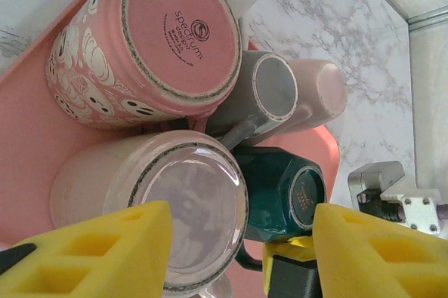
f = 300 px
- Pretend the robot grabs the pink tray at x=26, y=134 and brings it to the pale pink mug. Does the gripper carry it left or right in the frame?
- right
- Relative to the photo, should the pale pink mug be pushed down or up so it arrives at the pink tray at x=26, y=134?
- up
